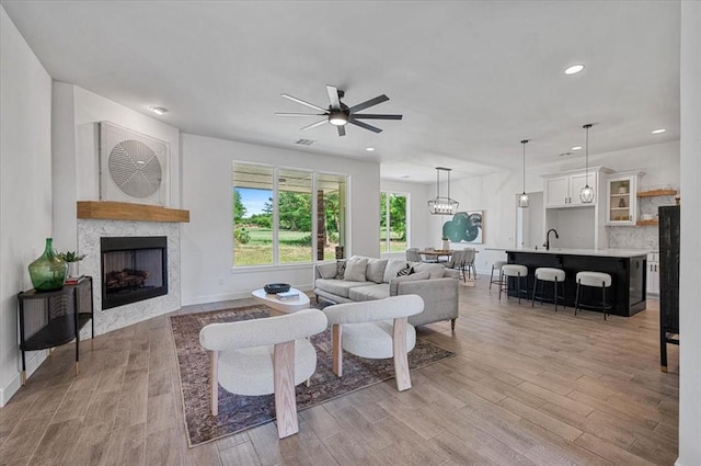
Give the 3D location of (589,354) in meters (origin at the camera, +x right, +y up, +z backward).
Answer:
(2.52, -1.28, -3.44)

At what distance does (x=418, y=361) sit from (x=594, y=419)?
1.40 metres

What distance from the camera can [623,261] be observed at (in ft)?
16.2

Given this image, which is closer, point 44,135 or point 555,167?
point 44,135

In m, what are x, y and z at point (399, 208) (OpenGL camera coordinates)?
(1.65, 0.82, -11.05)

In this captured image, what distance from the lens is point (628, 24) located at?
2.62 metres

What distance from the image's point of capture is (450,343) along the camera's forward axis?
3.77 m

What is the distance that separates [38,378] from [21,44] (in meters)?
2.95

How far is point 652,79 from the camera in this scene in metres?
3.53

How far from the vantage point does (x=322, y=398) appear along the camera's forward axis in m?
2.55

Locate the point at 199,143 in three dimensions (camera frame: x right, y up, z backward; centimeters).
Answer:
(-266, 158, -576)

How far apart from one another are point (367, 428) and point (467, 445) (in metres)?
0.63

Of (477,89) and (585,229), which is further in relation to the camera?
(585,229)

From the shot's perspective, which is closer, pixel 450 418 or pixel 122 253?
pixel 450 418

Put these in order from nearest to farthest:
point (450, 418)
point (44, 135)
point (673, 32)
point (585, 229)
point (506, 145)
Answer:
point (450, 418), point (673, 32), point (44, 135), point (506, 145), point (585, 229)

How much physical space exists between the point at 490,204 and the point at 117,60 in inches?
351

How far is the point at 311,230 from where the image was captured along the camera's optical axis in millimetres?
7176

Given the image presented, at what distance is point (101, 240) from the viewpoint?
4.20m

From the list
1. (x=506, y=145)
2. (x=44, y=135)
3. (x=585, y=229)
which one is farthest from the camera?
(x=585, y=229)

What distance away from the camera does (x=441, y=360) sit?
3.28 metres

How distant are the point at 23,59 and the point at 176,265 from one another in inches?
127

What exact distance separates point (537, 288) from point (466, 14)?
503 centimetres

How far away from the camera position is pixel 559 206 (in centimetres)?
720
